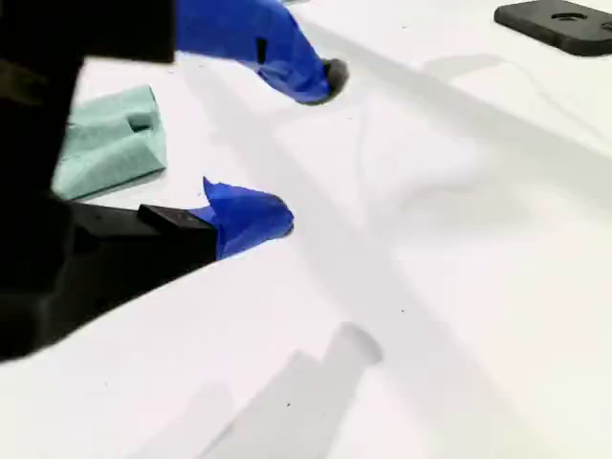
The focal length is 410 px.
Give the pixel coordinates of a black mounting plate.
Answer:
(558, 20)

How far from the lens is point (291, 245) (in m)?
0.186
